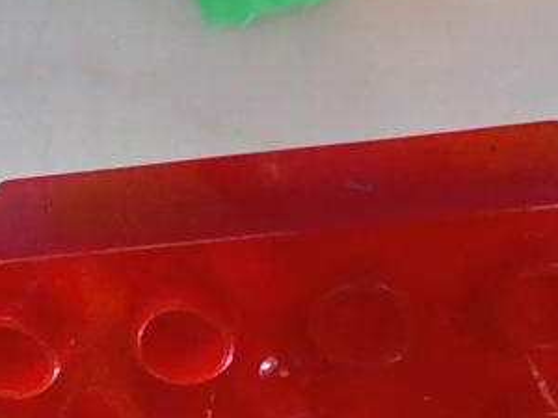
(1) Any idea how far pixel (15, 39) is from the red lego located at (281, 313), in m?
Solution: 0.133
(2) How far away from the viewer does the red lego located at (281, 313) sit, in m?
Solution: 0.071
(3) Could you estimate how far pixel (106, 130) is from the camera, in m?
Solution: 0.181
